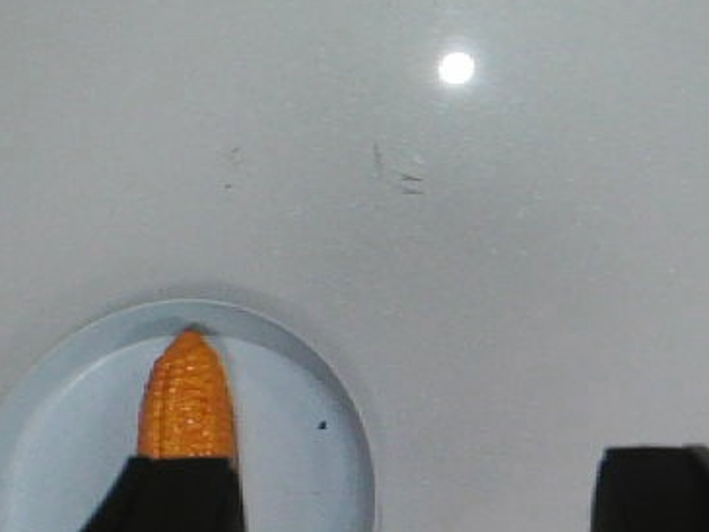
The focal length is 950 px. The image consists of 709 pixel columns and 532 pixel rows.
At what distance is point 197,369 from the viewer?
0.423m

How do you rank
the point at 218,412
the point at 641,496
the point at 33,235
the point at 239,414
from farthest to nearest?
the point at 33,235, the point at 239,414, the point at 218,412, the point at 641,496

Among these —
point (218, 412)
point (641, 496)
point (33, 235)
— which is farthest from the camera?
point (33, 235)

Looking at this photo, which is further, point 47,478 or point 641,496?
point 47,478

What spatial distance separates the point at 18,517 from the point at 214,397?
0.110 metres

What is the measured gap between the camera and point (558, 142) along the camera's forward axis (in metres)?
0.467

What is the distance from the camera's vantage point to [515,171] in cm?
46.5

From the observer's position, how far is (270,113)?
48.6 centimetres

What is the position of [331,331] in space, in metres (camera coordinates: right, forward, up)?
(-0.011, 0.453, -0.031)

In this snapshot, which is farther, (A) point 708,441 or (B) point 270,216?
(B) point 270,216

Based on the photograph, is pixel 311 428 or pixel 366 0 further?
pixel 366 0

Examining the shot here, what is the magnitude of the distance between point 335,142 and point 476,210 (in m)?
0.079

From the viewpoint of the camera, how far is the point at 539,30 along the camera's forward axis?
1.587ft

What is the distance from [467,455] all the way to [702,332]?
0.400 feet

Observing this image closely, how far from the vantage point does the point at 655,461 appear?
0.347 feet

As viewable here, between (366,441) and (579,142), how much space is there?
17.9 centimetres

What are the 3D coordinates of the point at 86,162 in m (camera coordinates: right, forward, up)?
(-0.135, 0.489, 0.052)

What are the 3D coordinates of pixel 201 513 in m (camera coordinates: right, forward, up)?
(-0.016, 0.099, -0.025)

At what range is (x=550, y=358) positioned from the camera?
1.440 feet

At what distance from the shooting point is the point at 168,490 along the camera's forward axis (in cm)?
10.3

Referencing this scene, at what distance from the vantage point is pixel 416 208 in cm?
46.5

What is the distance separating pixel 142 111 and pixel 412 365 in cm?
19.0

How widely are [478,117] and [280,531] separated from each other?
219 mm
